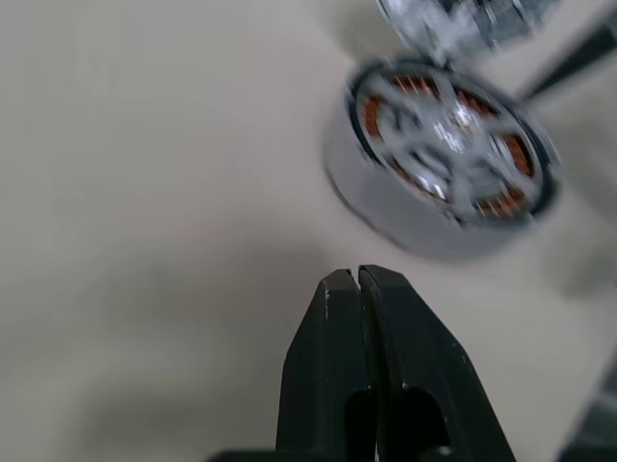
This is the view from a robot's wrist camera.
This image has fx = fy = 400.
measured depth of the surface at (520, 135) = 16.5 centimetres
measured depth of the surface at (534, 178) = 15.5 centimetres
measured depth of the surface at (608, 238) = 18.6 centimetres
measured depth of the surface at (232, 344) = 10.8 centimetres
